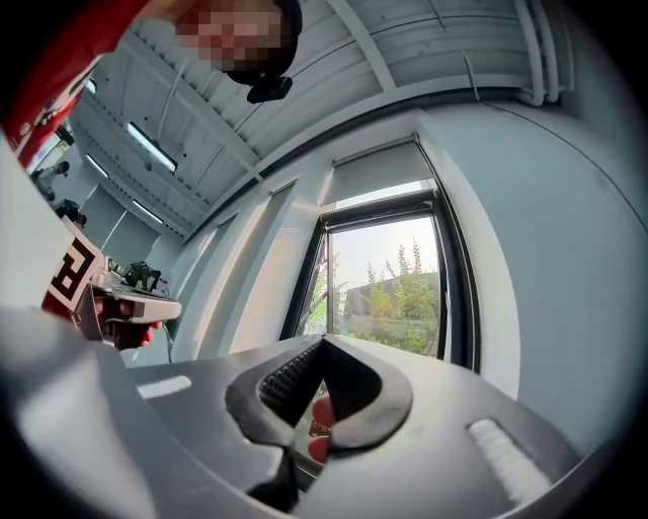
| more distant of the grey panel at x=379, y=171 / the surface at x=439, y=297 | grey panel at x=379, y=171 |
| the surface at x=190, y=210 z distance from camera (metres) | 3.08 |
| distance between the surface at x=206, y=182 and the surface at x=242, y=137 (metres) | 1.45 |
